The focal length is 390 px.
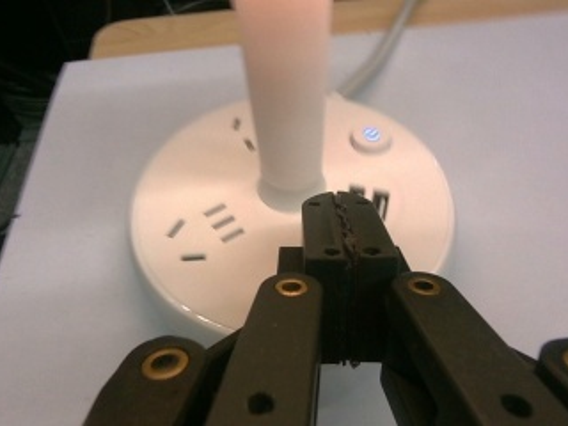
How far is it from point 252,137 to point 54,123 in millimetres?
132

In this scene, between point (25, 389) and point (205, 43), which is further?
point (205, 43)

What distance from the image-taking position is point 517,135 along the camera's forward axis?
19.6cm

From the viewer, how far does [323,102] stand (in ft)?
0.36

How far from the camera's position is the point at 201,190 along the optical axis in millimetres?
141

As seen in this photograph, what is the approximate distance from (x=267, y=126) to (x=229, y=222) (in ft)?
0.12

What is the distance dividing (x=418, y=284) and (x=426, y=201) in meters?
0.07

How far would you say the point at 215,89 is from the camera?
0.757 ft

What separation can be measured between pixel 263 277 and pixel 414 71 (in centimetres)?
18.1

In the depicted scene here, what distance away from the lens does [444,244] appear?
0.12 m

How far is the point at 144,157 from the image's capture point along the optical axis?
0.20 meters

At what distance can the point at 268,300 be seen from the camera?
69 mm

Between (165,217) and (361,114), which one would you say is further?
(361,114)

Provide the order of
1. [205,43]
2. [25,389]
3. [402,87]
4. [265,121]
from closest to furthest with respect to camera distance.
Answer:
[265,121], [25,389], [402,87], [205,43]

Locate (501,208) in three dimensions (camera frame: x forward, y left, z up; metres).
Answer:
(0.168, -0.097, 0.002)

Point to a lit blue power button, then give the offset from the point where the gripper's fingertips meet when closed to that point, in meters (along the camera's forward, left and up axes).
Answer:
[371,137], offset (0.040, -0.021, 0.038)

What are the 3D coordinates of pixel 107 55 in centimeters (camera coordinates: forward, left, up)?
(30.2, 13.7, 12.2)

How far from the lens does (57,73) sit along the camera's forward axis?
1.23m
